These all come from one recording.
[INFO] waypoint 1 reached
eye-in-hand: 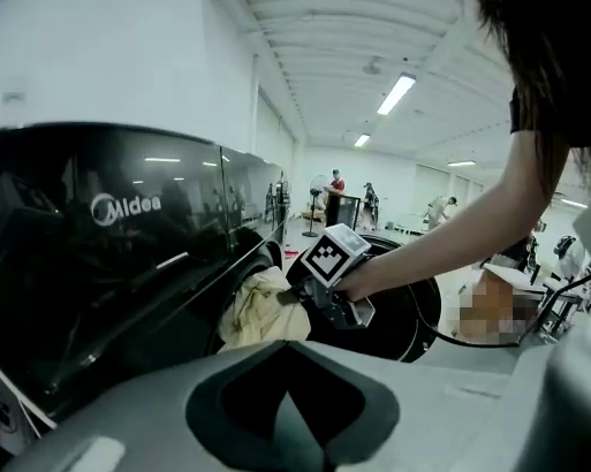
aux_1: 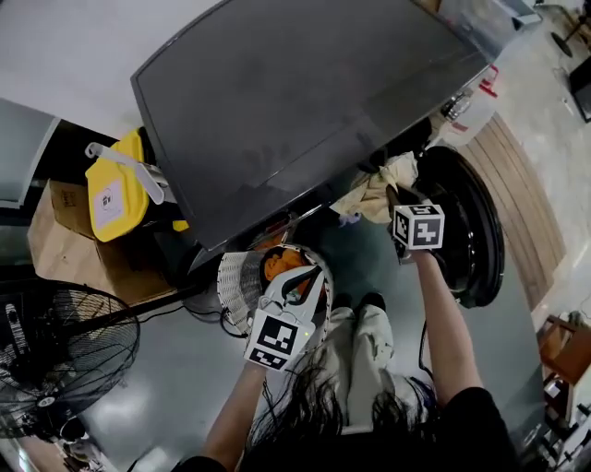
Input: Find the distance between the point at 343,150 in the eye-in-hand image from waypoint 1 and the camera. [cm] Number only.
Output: 521.7
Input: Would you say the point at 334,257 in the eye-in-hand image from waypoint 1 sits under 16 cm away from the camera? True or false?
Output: false
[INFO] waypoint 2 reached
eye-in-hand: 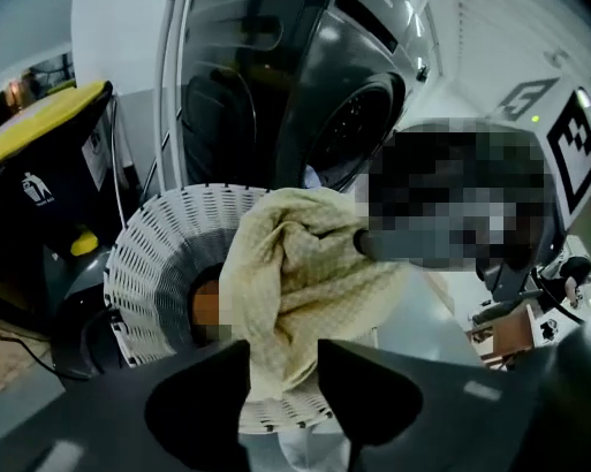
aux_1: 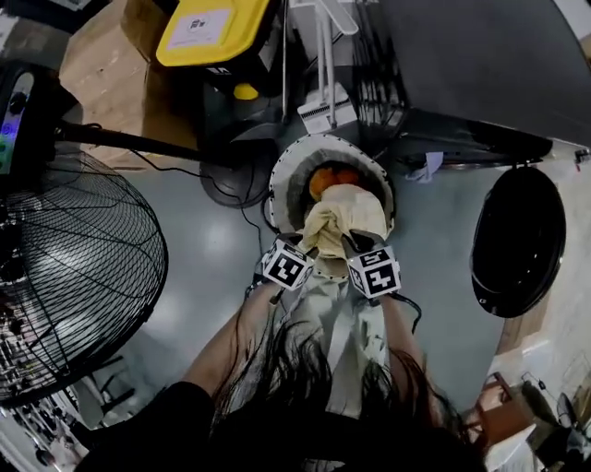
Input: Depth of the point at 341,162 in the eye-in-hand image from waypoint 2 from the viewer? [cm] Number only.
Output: 61.4
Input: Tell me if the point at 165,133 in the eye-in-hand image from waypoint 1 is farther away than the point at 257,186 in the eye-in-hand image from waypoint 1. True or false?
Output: false
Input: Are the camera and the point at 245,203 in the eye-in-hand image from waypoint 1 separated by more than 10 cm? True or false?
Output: true
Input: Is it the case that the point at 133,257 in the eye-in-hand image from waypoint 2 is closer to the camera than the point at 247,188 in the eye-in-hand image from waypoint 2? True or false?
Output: true
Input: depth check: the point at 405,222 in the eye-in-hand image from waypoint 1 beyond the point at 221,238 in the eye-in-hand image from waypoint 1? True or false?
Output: true
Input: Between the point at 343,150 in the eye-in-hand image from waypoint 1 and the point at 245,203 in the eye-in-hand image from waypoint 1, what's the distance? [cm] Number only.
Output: 587.1
